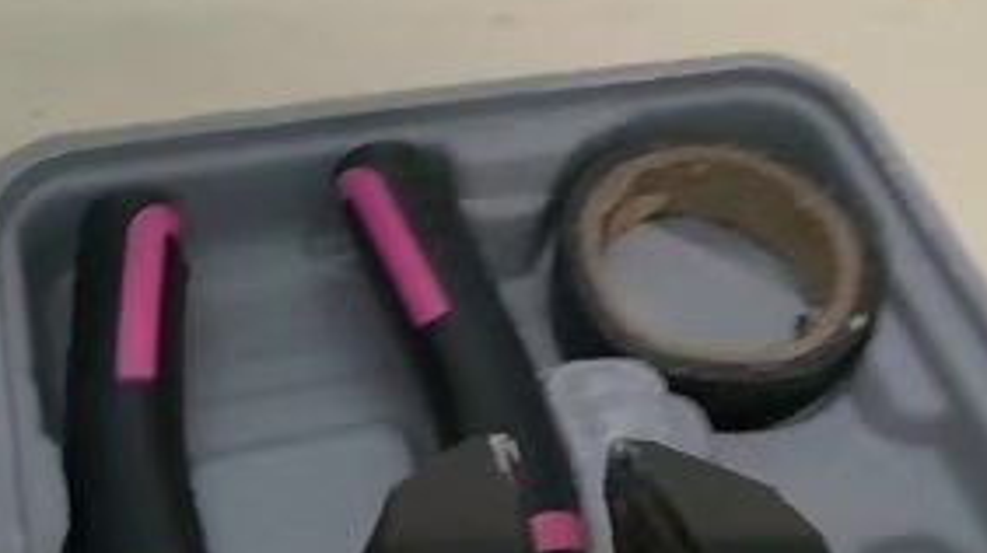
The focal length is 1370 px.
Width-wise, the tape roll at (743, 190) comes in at 4 centimeters.
